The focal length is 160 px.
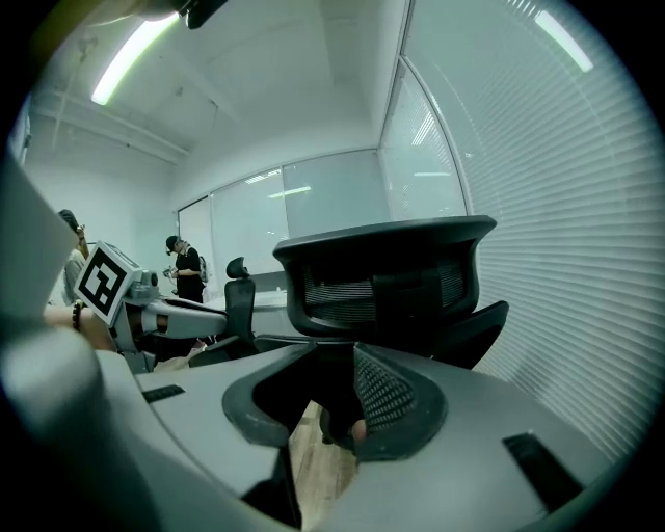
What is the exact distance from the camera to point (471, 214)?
1.826 feet

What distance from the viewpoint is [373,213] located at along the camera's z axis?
5.929 ft

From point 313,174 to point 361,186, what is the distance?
0.65 metres

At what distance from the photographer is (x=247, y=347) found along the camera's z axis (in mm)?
1071

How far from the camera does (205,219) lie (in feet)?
7.09

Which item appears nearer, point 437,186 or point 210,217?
point 437,186

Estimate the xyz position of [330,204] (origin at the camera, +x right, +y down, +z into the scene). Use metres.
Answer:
(-0.049, -0.740, 1.867)

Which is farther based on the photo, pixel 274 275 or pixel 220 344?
pixel 274 275

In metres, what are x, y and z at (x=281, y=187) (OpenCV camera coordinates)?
(-0.728, -1.035, 1.938)

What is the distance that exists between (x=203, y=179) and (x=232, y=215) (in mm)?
1155

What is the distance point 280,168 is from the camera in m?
1.93

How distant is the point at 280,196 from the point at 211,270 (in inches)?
64.35

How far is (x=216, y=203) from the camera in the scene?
6.866 feet

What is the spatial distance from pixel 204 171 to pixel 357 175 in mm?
2746

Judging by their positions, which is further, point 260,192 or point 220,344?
point 260,192

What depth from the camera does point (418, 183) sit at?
1.00 metres

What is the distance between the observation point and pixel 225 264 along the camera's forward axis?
2102mm

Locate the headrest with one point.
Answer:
[384, 274]
